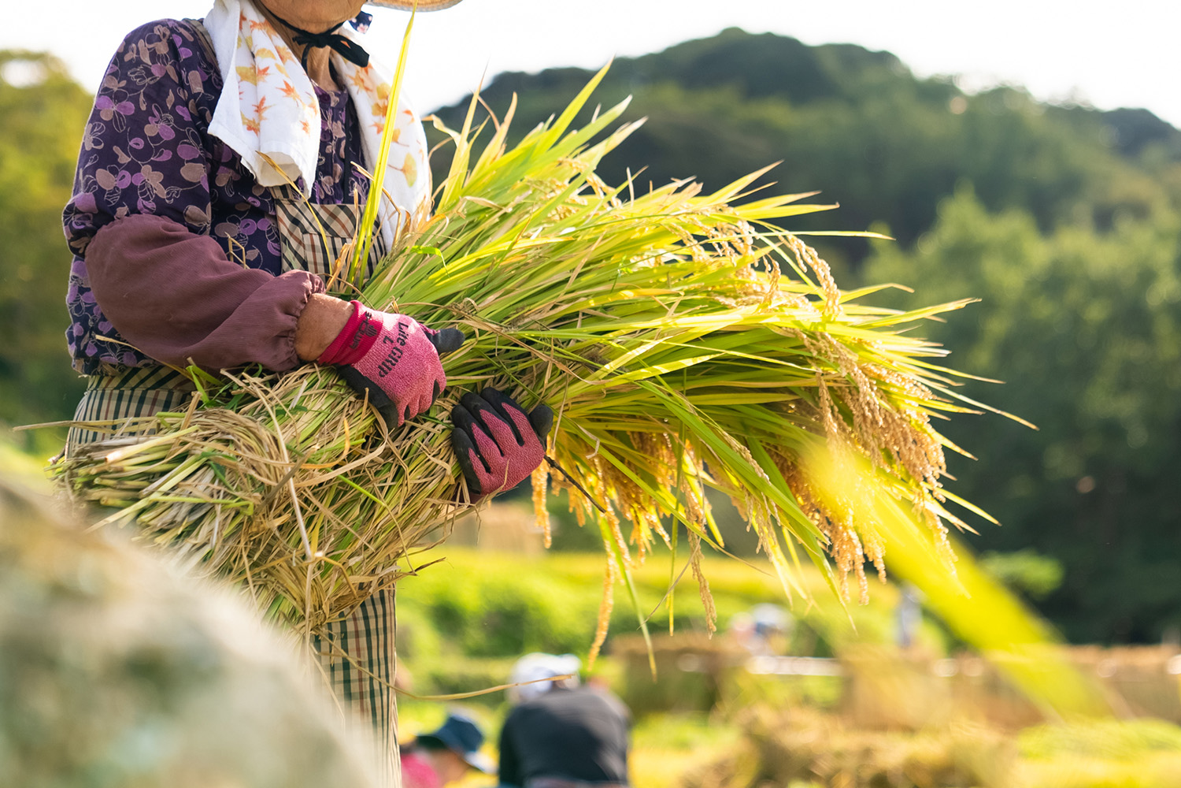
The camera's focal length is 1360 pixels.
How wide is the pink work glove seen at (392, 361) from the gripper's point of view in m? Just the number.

0.10

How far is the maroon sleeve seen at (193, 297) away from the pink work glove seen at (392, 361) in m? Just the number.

0.22

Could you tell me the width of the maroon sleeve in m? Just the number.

0.14

